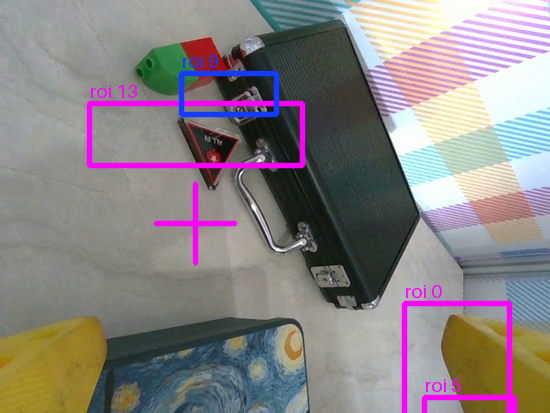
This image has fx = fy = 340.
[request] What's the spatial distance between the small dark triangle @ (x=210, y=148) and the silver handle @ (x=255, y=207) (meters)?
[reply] 0.071
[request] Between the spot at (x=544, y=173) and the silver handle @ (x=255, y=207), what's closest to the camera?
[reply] silver handle @ (x=255, y=207)
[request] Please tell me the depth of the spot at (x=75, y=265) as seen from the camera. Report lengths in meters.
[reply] 0.219
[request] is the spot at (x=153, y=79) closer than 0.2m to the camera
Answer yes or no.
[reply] no
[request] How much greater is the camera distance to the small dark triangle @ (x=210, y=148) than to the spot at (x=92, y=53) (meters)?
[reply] 0.056
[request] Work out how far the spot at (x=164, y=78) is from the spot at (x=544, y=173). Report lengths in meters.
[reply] 0.603
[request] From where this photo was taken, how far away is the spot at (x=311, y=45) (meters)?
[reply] 0.355
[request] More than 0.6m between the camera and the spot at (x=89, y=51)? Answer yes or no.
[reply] no
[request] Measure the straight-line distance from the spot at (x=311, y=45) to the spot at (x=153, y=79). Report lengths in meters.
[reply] 0.176
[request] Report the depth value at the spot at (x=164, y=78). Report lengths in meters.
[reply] 0.267
